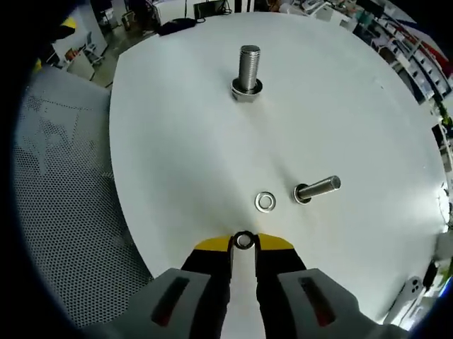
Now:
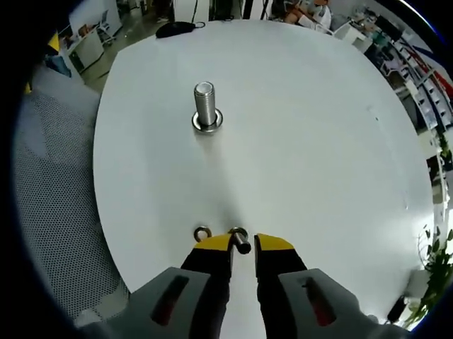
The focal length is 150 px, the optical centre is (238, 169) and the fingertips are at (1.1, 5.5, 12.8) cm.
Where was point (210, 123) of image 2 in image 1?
[251, 88]
